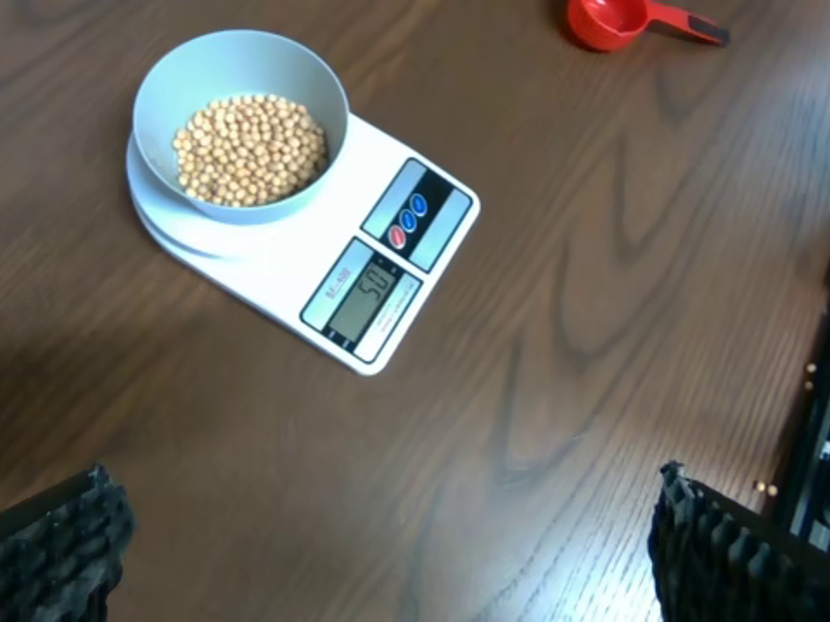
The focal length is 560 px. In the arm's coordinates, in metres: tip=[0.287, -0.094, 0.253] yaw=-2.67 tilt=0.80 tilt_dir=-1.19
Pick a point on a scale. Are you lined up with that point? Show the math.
Scale: at (334, 268)
Where the gripper would land, going straight down: (350, 507)
Gap right in the picture ≈ -0.017 m
Gap up in the picture ≈ 0.145 m
Picture right, in the arm's axes = (cos(yaw), sin(yaw)) = (cos(-2.67), sin(-2.67)) = (-0.891, -0.454)
Picture up, in the arm's axes = (-sin(yaw), cos(yaw)) = (0.454, -0.891)
Move = gap right * picture right + gap up * picture up = -0.017 * (-0.891, -0.454) + 0.145 * (0.454, -0.891) = (0.081, -0.121) m
Goal = tip + move = (0.287, -0.094) + (0.081, -0.121) = (0.368, -0.215) m
Distance to move = sqrt(0.081^2 + (-0.121)^2) = 0.146 m
Lined up (within 0.02 m)? 0.146 >= 0.02, so no
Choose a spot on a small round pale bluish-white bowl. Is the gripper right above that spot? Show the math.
Small round pale bluish-white bowl: at (230, 63)
Where the gripper would land, going straight down: (350, 507)
Gap right in the picture ≈ -0.086 m
Gap up in the picture ≈ 0.260 m
Picture right, in the arm's axes = (cos(yaw), sin(yaw)) = (cos(-2.67), sin(-2.67)) = (-0.891, -0.454)
Picture up, in the arm's axes = (-sin(yaw), cos(yaw)) = (0.454, -0.891)
Move = gap right * picture right + gap up * picture up = -0.086 * (-0.891, -0.454) + 0.260 * (0.454, -0.891) = (0.195, -0.193) m
Goal = tip + move = (0.287, -0.094) + (0.195, -0.193) = (0.482, -0.287) m
Distance to move = sqrt(0.195^2 + (-0.193)^2) = 0.274 m
Lined up (within 0.02 m)? 0.274 >= 0.02, so no
